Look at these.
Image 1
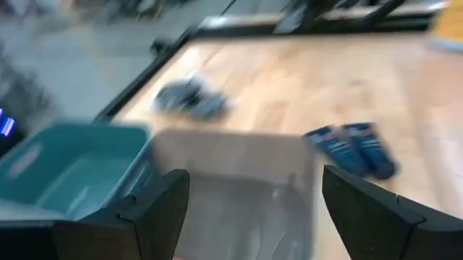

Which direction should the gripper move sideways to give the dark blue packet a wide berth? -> left
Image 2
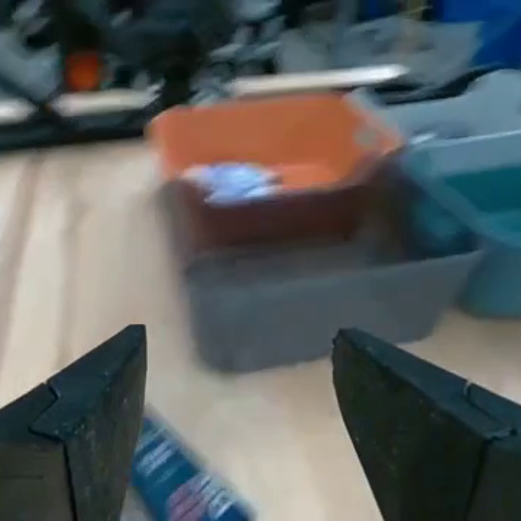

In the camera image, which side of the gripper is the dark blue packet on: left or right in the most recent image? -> left
